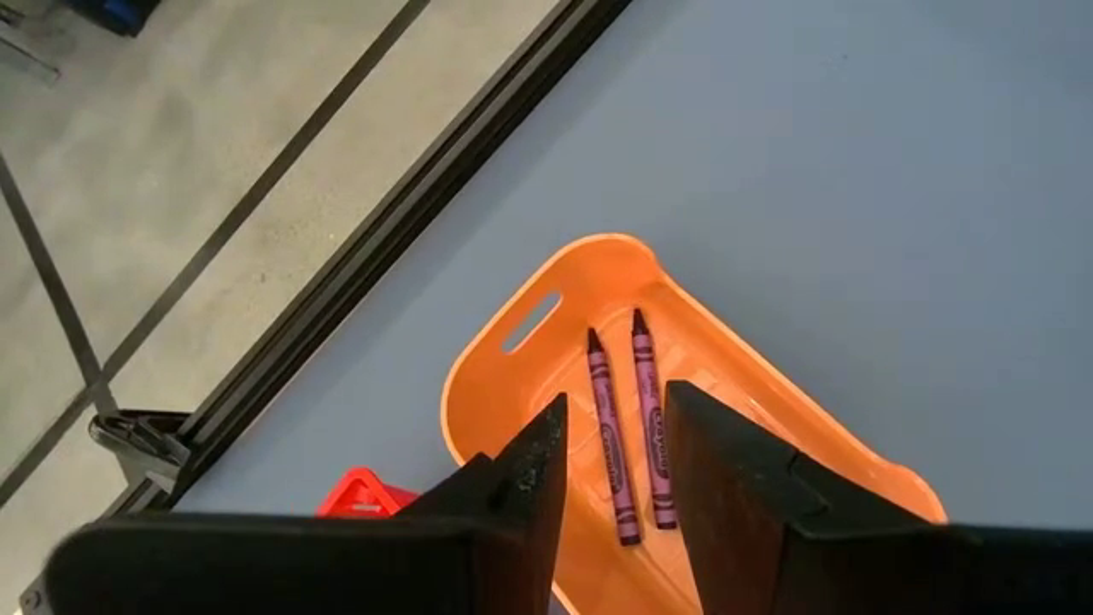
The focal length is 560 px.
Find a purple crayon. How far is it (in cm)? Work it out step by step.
Pixel: (627, 527)
Endpoints: (593, 330), (631, 543)
Apparent size = √((631 - 593)² + (543 - 330)²) = 216 px
Actual size ≈ 9.0 cm
Distance from the camera = focal length · actual size / apparent size = 560 · 9.0 / 216 = 23.3 cm
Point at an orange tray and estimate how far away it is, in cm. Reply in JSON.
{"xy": [605, 275], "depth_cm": 22.5}
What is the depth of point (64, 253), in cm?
186.8
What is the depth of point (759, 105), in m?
0.258
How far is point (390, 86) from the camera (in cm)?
150.7
